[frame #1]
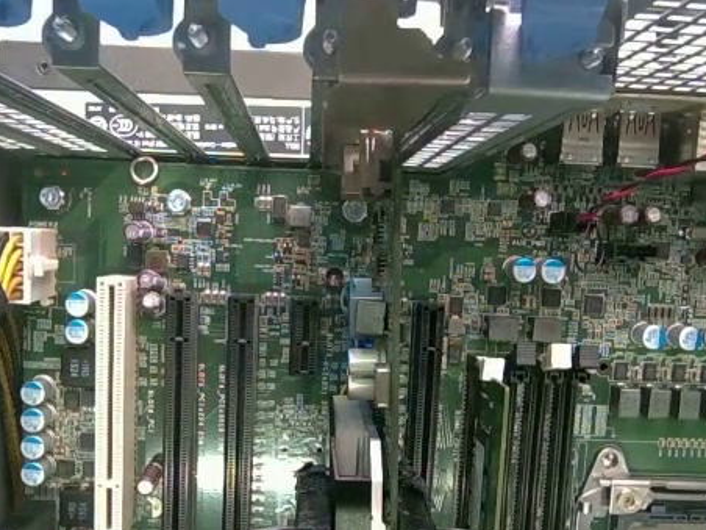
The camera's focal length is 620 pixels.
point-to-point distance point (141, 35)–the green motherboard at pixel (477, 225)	5.6 inches
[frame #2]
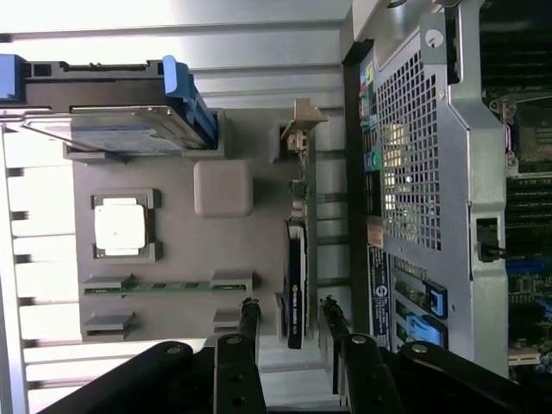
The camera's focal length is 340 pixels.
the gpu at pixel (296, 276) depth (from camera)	9.3 inches
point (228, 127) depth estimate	11.5 inches
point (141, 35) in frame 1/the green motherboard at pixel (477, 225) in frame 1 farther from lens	The green motherboard at pixel (477, 225) in frame 1
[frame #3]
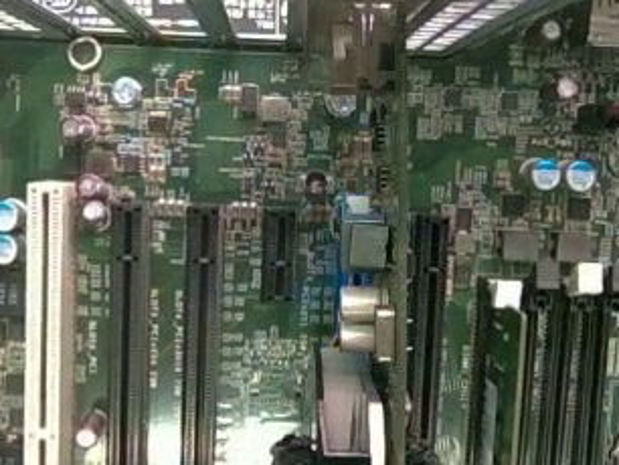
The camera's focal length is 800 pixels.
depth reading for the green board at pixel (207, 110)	8.6 inches
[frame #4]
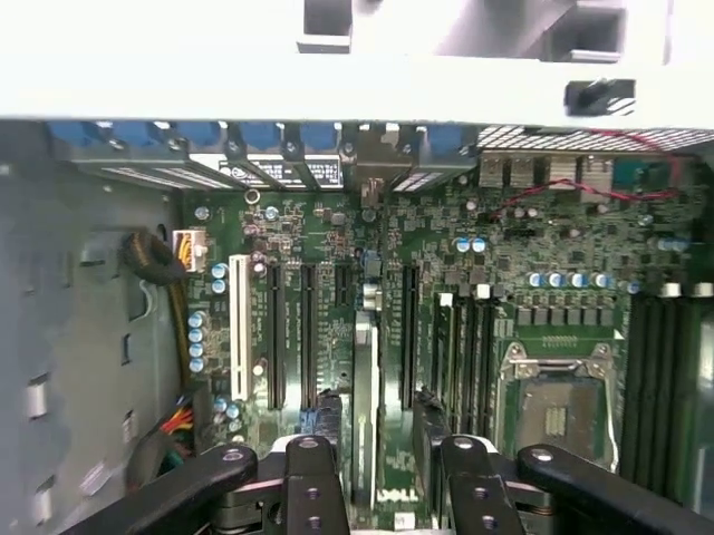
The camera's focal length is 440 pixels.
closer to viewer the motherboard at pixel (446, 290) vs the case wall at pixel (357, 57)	The case wall
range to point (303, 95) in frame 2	12.3 inches
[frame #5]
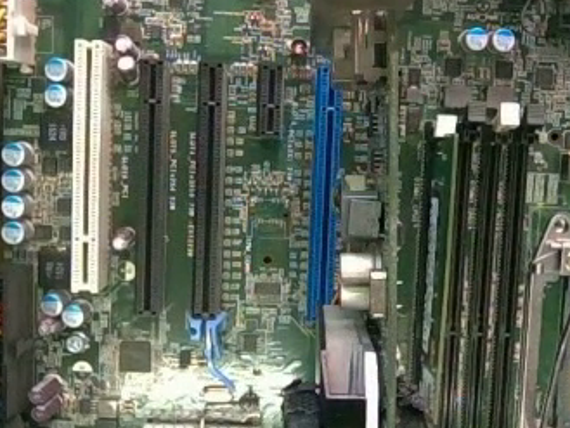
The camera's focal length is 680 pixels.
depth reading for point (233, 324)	9.9 inches
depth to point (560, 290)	9.8 inches
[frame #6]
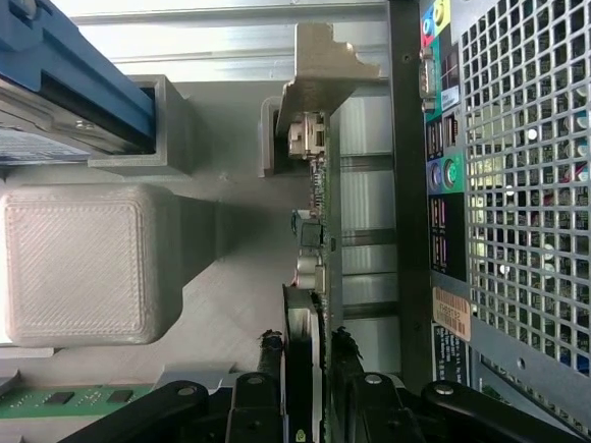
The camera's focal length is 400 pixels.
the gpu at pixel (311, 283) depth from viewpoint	6.1 inches
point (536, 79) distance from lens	4.6 inches
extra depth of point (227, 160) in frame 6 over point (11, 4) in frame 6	5.1 inches
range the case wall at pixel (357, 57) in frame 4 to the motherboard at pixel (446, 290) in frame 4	7.1 inches
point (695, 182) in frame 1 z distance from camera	8.3 inches
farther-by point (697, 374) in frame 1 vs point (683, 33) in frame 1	3.4 inches
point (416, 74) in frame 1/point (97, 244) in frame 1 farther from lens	Point (97, 244) in frame 1
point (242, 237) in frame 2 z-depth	12.2 inches
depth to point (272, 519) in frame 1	8.2 inches
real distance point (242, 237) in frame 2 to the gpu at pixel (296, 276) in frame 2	3.5 inches
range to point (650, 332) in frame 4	10.8 inches
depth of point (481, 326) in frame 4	10.7 inches
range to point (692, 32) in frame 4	11.0 inches
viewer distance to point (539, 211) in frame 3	8.8 inches
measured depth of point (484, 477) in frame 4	3.6 inches
